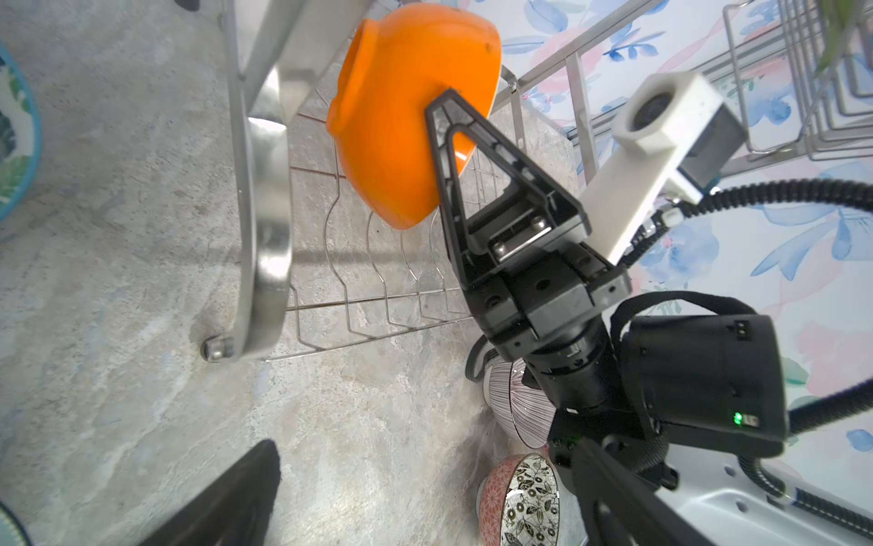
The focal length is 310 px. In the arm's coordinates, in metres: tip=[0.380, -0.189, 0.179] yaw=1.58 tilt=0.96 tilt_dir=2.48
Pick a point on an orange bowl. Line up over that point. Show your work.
Orange bowl: at (432, 48)
Going straight down, the gripper lands at: (268, 401)
Offset right in the picture: about 0.005 m
Offset up in the picture: about 0.151 m
Picture right, in the arm's axes = (cos(yaw), sin(yaw)) = (cos(1.58), sin(1.58)) = (-0.009, 1.000)
Picture up, in the arm's axes = (-sin(yaw), cos(yaw)) = (-1.000, -0.009)
Move = offset right * picture right + offset up * picture up = 0.005 * (-0.009, 1.000) + 0.151 * (-1.000, -0.009) = (-0.151, 0.004) m
Target = tip + move = (0.380, -0.189) + (-0.151, 0.004) = (0.229, -0.185) m
Distance to move = sqrt((-0.151)^2 + 0.004^2) = 0.151 m
Lined up already (within 0.02 m)? 0.151 >= 0.02, so no
